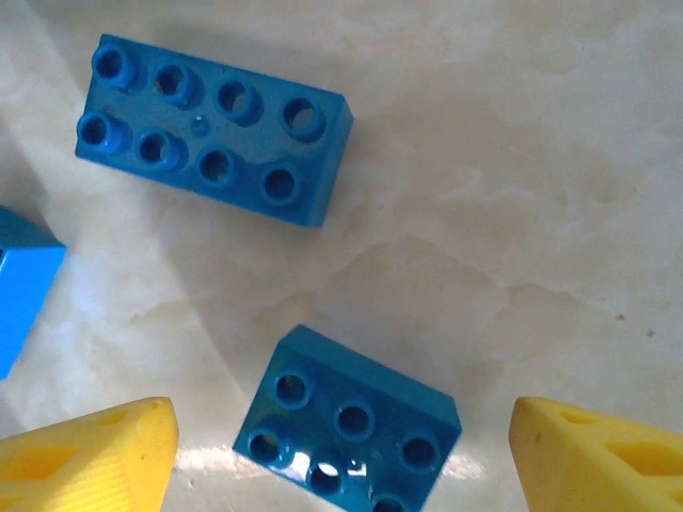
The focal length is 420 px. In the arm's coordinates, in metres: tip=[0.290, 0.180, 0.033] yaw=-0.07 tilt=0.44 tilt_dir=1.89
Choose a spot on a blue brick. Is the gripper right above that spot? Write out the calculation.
Blue brick: at (347, 428)
Going straight down, the gripper lands at: (346, 414)
Error right in the picture: about 0.000 m
Error up in the picture: about -0.003 m
Picture right, in the arm's axes = (cos(yaw), sin(yaw)) = (cos(-0.07), sin(-0.07)) = (0.998, -0.070)
Picture up, in the arm's axes = (-sin(yaw), cos(yaw)) = (0.070, 0.998)
Move = error right * picture right + error up * picture up = 0.000 * (0.998, -0.070) + (-0.003) * (0.070, 0.998) = (0.000, -0.003) m
Goal = tip + move = (0.290, 0.180) + (0.000, -0.003) = (0.290, 0.177) m
Distance to move = sqrt(0.000^2 + (-0.003)^2) = 0.003 m
Lined up (within 0.02 m)? 0.003 < 0.02, so yes
